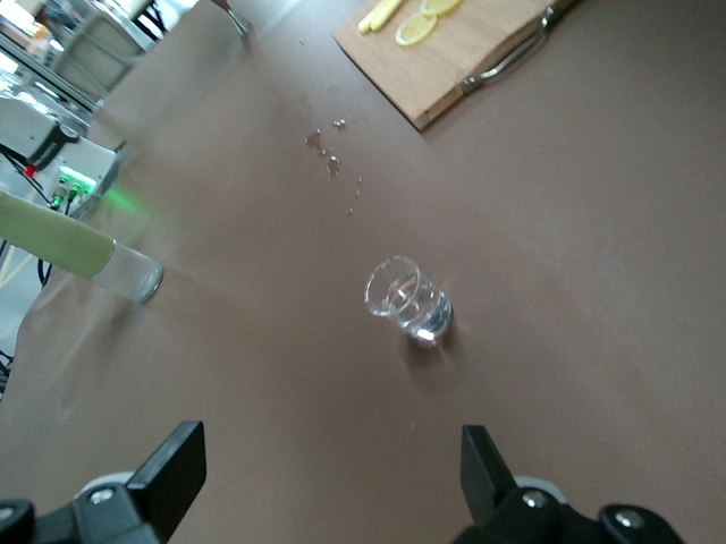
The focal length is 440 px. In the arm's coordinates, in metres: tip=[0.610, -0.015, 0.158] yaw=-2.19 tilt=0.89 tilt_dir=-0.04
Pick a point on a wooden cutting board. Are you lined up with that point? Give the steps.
Wooden cutting board: pixel (478, 47)
Spot straight below the gripper: (496, 485)
Offset right in the picture ≈ 0.067 m, ignoring height (the point only appears left of the landing spot because of the viewpoint)
Offset up in the picture ≈ 0.417 m
Picture right, in the arm's axes = (cos(yaw), sin(yaw)) = (cos(-2.19), sin(-2.19)) = (-0.580, -0.814)
Picture up, in the arm's axes = (-sin(yaw), cos(yaw)) = (0.814, -0.580)
Move = offset right * picture right + offset up * picture up = 0.067 * (-0.580, -0.814) + 0.417 * (0.814, -0.580) = (0.301, -0.296) m
Goal = tip + move = (0.610, -0.015) + (0.301, -0.296) = (0.911, -0.311) m
Length of the move = sqrt(0.301^2 + (-0.296)^2) = 0.422 m
Lined up (within 0.02 m)? 0.422 >= 0.02, so no
